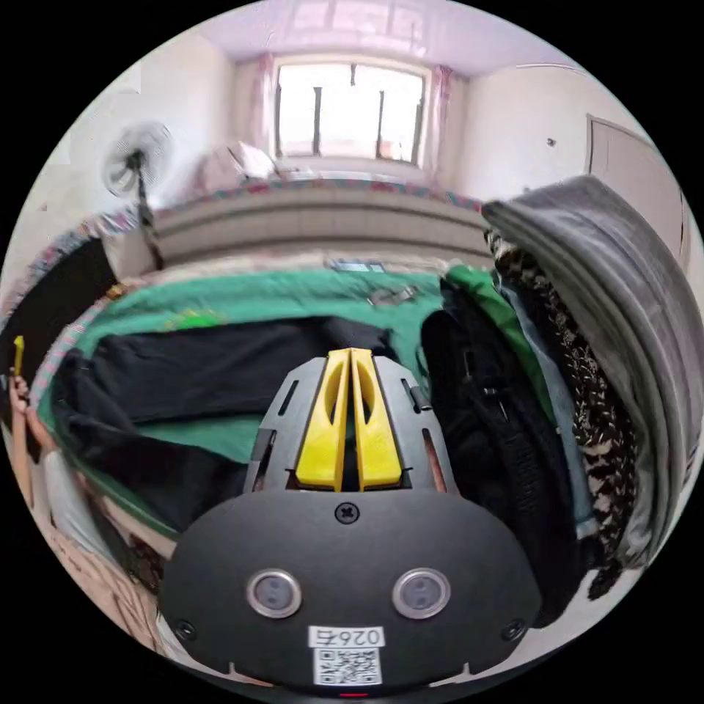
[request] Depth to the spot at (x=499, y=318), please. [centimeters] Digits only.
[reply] 26.1
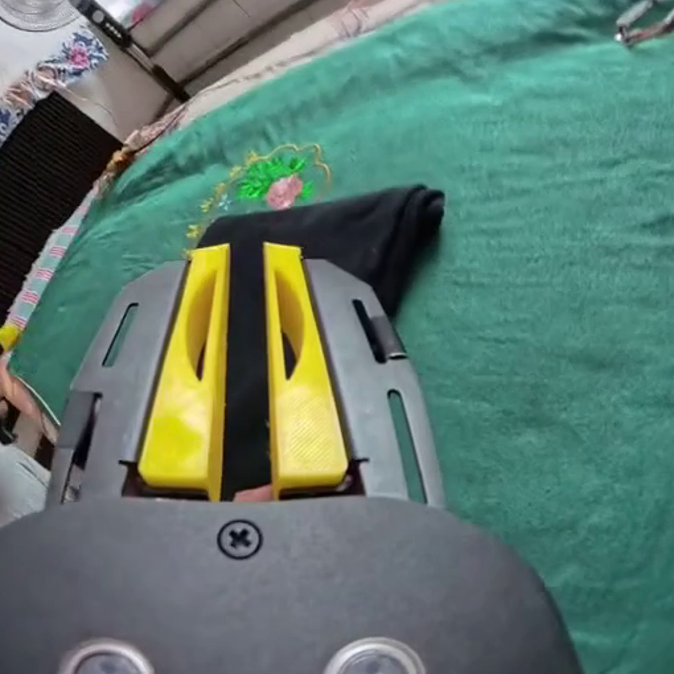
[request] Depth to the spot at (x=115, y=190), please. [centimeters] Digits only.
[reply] 101.7
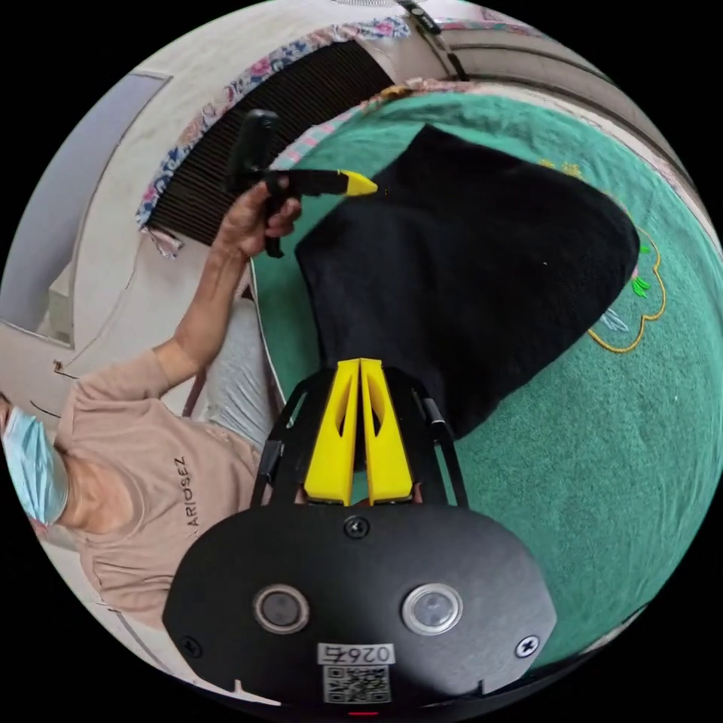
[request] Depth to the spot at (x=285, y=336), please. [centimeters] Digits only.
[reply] 35.6
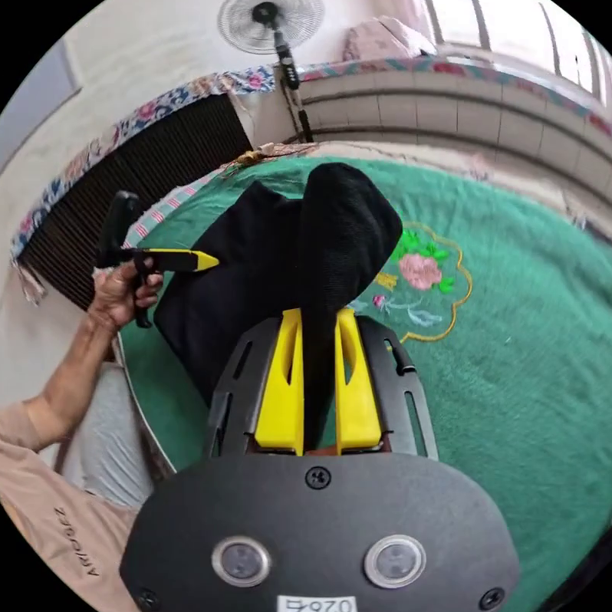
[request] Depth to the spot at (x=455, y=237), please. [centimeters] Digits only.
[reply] 32.7
